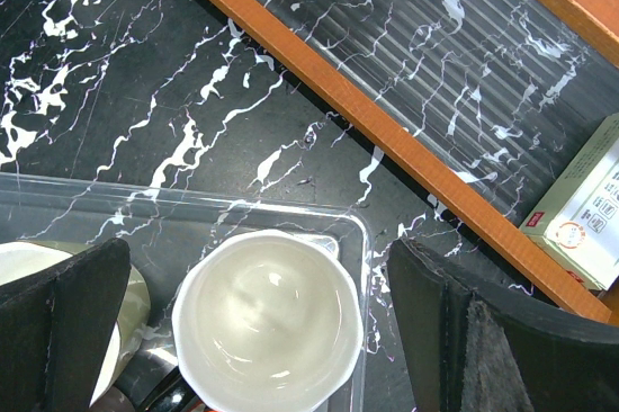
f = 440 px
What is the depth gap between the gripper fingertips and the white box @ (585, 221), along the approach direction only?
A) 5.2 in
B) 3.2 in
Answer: B) 3.2 in
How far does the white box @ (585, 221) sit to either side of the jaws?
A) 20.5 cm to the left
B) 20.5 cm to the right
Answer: B) 20.5 cm to the right
